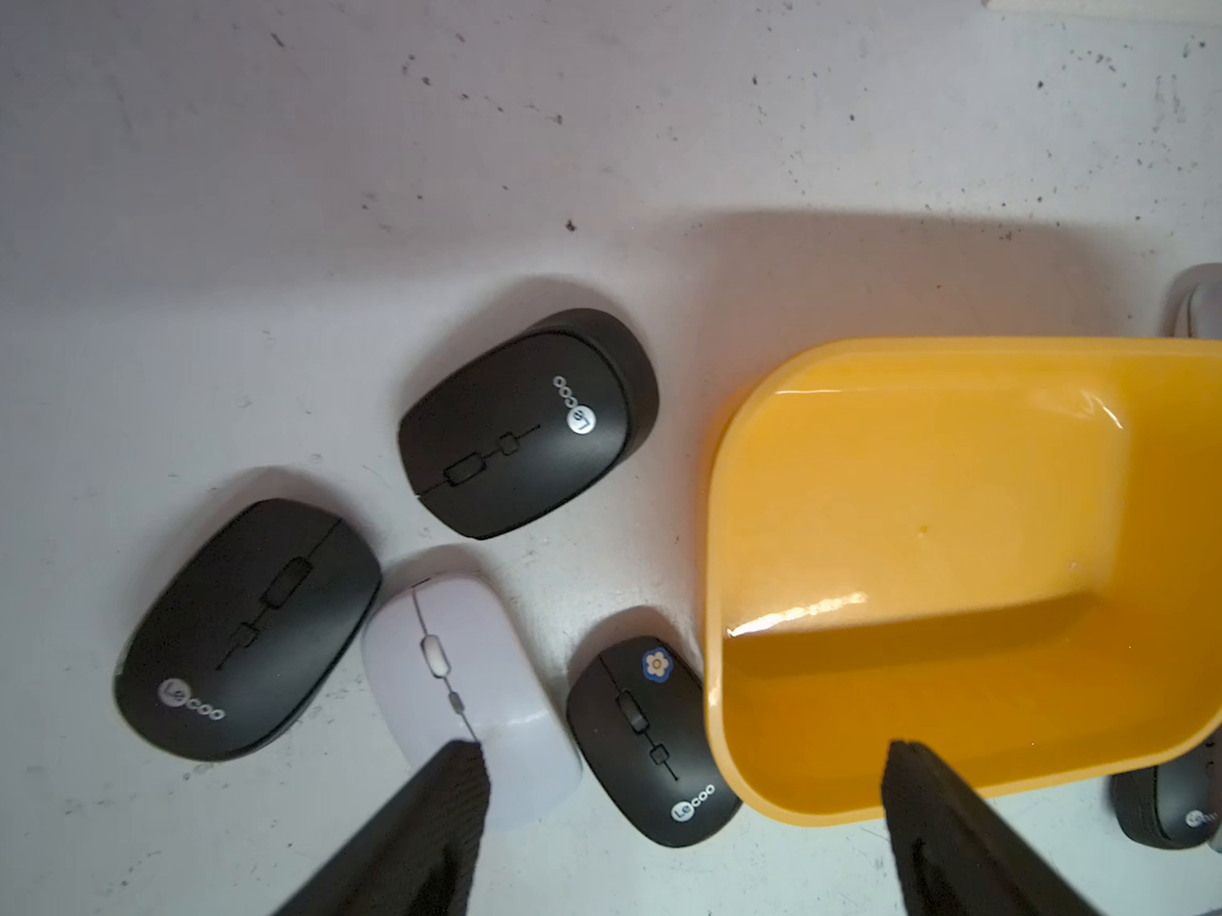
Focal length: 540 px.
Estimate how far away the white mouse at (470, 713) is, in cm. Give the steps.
Physical size ≈ 10.9 cm
Edge pixels: (405, 590), (529, 822)
Apparent size = √((529 - 405)² + (822 - 590)²) = 263 px
Depth = focal length · physical size / apparent size = 540 · 10.9 / 263 = 22.4 cm
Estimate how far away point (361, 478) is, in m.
0.207
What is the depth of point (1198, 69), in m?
0.246
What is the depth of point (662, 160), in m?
0.208
